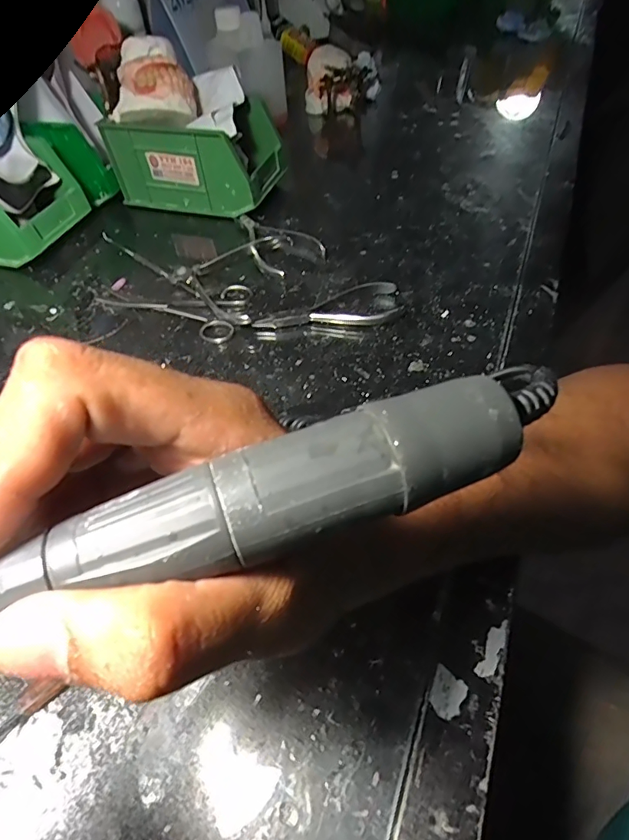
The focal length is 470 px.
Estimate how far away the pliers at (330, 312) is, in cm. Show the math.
Edges: (251, 327), (398, 295)
Real span across the line of sight ≈ 13.0 cm
Span in pixels = √((398 − 251)² + (327 − 295)²) = 150 px
Depth = focal length × real span ÷ span in pixels = 470 × 13.0 ÷ 150 = 40.7 cm
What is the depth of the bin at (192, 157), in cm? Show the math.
Edges: (112, 170), (281, 146)
Real span across the line of sight ≈ 19.2 cm
Span in pixels = √((281 − 112)² + (170 − 146)²) = 171 px
Depth = focal length × real span ÷ span in pixels = 470 × 19.2 ÷ 171 = 52.8 cm
